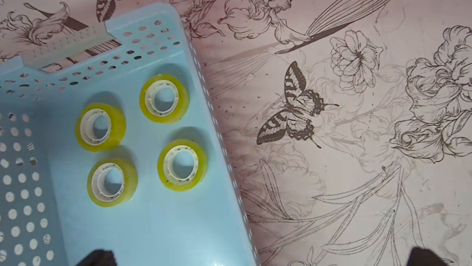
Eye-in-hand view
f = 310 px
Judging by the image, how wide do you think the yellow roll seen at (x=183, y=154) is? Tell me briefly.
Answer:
The real width of the yellow roll seen at (x=183, y=154) is roughly 5 centimeters.
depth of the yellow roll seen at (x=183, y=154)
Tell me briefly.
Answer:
The yellow roll seen at (x=183, y=154) appears at a camera distance of 33 centimeters.
